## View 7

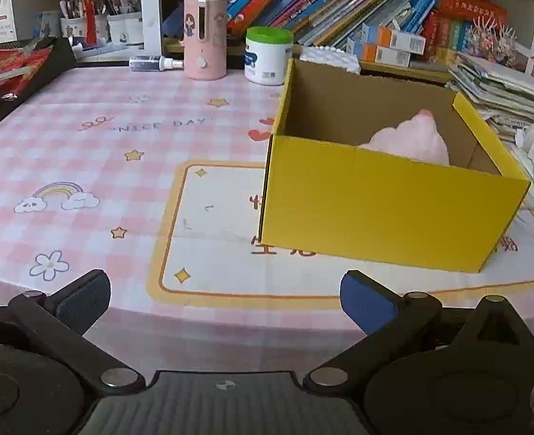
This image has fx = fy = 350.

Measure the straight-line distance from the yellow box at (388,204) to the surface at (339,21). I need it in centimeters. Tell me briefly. Just about 62.1 centimetres.
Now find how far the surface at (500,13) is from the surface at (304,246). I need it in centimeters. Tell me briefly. About 89.2 centimetres, straight-line.
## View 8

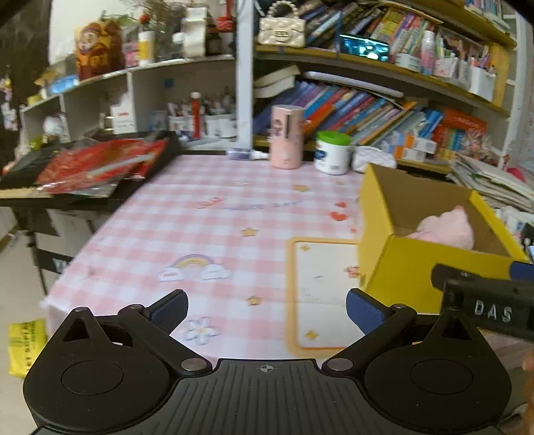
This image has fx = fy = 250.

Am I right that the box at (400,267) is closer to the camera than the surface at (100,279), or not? yes
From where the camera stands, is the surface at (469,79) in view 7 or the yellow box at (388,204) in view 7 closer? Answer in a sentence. I'd say the yellow box at (388,204) in view 7.
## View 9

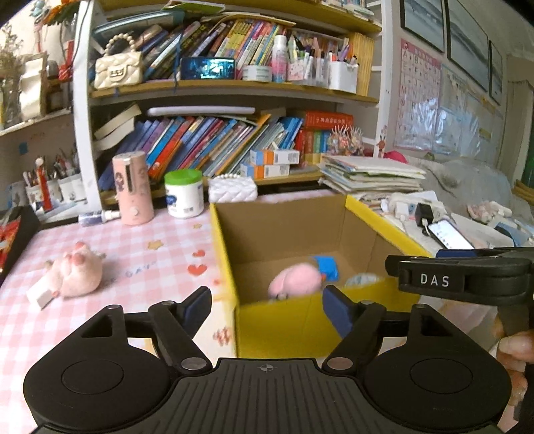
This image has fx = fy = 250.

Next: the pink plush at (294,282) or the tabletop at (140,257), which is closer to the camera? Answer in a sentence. That would be the pink plush.
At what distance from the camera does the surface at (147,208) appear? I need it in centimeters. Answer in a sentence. It's 54.5 centimetres away.
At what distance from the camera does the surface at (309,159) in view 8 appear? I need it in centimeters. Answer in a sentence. I'd estimate 72.8 centimetres.
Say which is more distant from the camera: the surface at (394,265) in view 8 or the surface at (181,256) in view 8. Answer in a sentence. It would be the surface at (181,256) in view 8.
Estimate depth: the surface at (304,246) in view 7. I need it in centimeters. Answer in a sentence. I'd estimate 33.7 centimetres.
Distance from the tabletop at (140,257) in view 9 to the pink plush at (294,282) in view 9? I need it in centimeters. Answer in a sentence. My estimate is 31.0 centimetres.
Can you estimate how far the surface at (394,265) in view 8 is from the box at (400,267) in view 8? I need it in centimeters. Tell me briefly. About 0.8 centimetres.
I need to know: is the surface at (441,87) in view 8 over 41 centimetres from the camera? yes
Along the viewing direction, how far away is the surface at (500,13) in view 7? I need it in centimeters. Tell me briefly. Roughly 69.0 centimetres.
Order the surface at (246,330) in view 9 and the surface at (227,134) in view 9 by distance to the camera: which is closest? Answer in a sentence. The surface at (246,330) in view 9 is nearer the lens.
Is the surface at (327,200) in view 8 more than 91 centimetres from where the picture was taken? no
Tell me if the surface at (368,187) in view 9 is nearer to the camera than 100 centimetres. yes
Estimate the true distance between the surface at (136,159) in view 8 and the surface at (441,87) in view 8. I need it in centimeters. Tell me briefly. Around 92.9 centimetres, point to point.
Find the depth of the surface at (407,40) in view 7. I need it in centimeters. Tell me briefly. Close to 70.7 centimetres.
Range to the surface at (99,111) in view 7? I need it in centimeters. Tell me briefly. Around 52.9 centimetres.
